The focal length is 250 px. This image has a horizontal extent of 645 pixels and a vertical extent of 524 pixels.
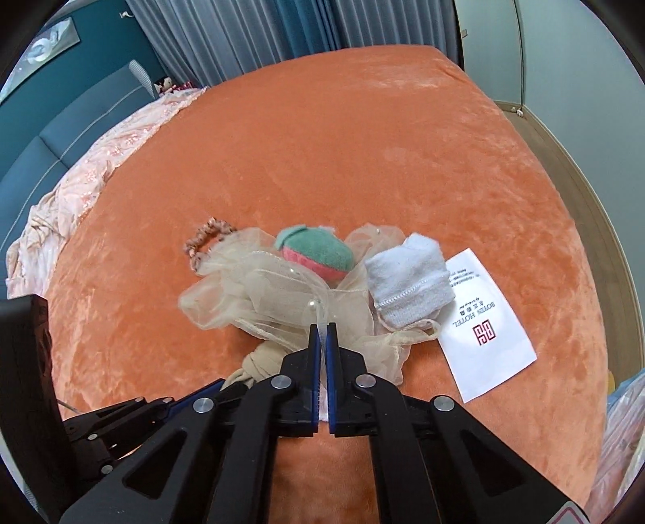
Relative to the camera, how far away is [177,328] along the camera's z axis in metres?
0.241

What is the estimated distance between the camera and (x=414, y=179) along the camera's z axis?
0.268 meters

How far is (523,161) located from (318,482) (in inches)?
17.28

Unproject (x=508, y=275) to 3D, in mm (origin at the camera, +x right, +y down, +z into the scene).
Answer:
(164, 3, 178)

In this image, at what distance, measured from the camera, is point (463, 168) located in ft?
0.852

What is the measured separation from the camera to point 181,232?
33.5 centimetres

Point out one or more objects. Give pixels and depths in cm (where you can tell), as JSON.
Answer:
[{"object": "cream mesh pouch", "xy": [258, 298]}, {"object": "orange bed", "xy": [363, 141], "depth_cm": 33.8}, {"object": "white paper", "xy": [490, 327], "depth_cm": 15.5}]

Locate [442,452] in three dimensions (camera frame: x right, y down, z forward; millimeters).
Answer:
(33, 51, 51)

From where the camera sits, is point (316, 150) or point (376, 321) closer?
point (376, 321)

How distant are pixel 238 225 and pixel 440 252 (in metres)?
0.242

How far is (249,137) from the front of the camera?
461mm

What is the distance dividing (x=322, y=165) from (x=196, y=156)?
1.198 feet

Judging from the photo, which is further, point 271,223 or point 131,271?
point 131,271

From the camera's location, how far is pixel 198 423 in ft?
0.189

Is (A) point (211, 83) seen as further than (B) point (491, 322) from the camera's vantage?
Yes

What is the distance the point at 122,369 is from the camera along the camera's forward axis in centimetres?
22.8

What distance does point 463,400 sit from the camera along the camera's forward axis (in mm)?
141

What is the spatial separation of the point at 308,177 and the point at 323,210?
0.241ft
